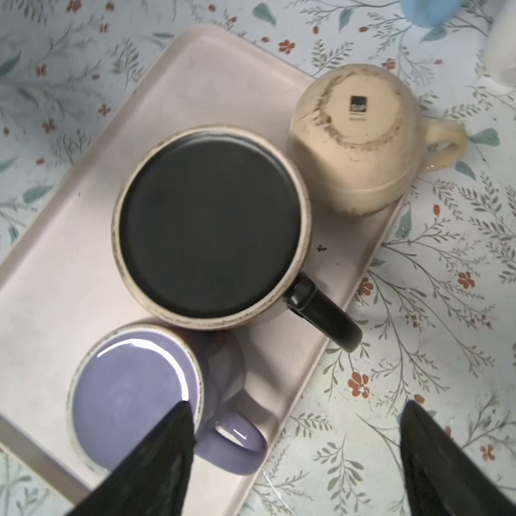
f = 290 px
> Horizontally in the image, is the blue mug seen at (148, 368) on the left or the right of the tray seen at (53, 298)?
a: left
b: right
b
> The tray seen at (53, 298) stays put while the blue mug seen at (148, 368) is moved to it. Is that move closer to the camera or farther from the camera?
a: closer
b: farther
b
